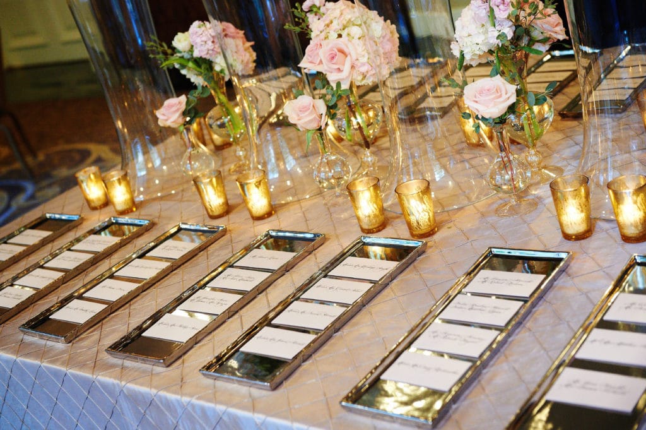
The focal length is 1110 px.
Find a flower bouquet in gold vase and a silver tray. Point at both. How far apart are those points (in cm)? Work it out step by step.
Flower bouquet in gold vase: at (212, 74), depth ≈ 172.5 cm
Silver tray: at (441, 401), depth ≈ 100.1 cm
Gap in the image plane ≈ 47.7 cm
Depth gap = 172.5 - 100.1 = 72.4 cm
Total distance = √(gap in the image plane² + depth gap²) = √(47.7² + 72.4²) = 86.7 cm
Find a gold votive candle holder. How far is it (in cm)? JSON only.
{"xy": [572, 206], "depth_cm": 119.5}
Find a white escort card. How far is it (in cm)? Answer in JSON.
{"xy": [426, 370], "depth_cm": 104.8}
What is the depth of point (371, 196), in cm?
135.1
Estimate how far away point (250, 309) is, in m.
1.265
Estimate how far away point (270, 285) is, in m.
1.315
